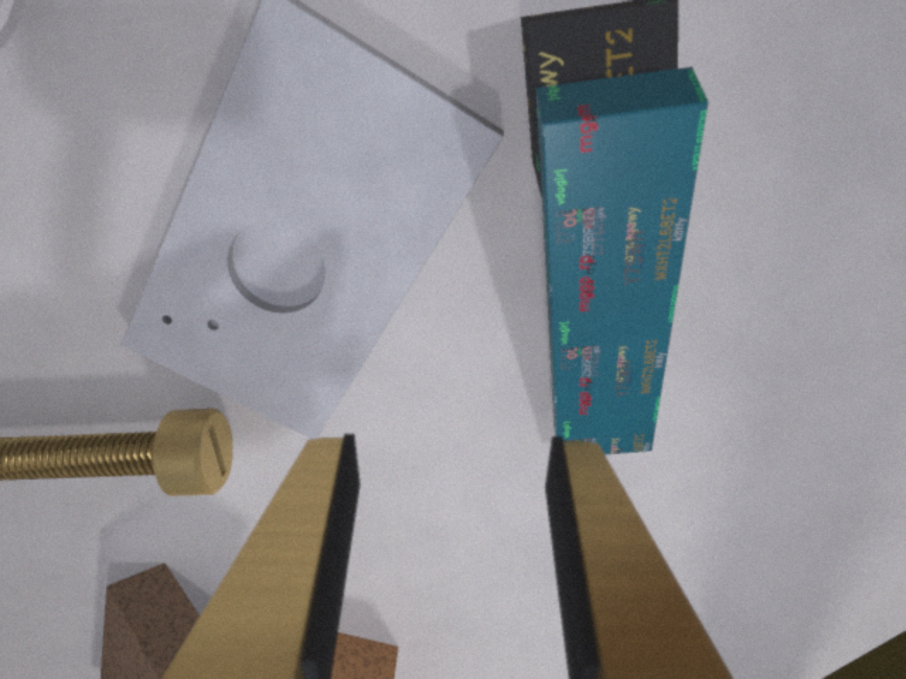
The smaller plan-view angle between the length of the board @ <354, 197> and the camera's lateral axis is 59°.
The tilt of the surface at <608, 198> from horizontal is 23°.
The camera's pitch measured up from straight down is 27°.
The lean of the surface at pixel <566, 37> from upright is 90°.
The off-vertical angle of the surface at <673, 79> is 23°.
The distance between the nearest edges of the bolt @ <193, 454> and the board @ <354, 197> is 1.0 centimeters.
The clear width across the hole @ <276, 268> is 3.9 centimeters.
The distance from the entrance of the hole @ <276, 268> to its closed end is 0.7 centimeters.
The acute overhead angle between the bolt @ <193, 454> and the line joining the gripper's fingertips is 5°.
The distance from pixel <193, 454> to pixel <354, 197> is 12.7 centimeters.
